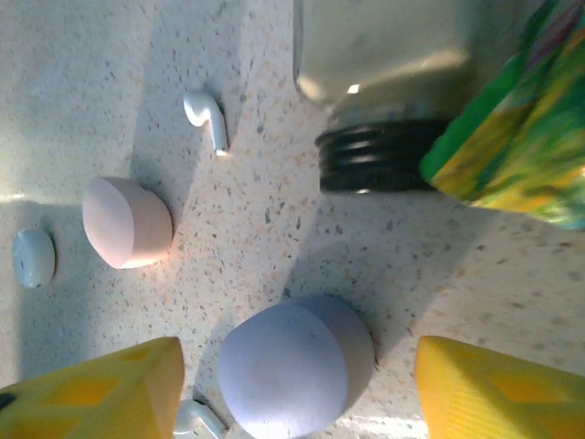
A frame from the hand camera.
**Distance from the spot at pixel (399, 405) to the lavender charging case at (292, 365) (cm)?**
About 3.9 cm apart.

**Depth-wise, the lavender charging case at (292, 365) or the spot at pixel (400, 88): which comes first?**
The spot at pixel (400, 88) is the nearer one.

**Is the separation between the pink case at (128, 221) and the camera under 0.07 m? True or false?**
false

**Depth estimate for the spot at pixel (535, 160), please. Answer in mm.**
Roughly 62 mm from the viewpoint.

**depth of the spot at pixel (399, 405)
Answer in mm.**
I'd estimate 116 mm.

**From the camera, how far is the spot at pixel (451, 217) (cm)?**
Close to 10.4 cm.

